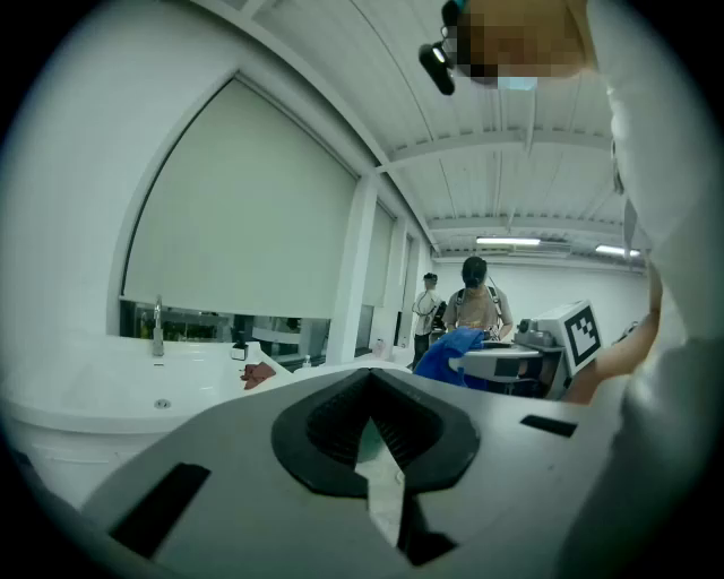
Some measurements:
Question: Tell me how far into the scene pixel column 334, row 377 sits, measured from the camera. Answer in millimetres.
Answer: 92

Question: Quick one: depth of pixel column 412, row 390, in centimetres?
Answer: 8

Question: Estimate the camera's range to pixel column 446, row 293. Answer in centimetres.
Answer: 356

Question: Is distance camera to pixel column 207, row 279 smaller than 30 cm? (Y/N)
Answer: N

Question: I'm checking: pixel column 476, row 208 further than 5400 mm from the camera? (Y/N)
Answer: N

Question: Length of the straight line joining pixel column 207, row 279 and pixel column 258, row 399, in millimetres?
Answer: 1078

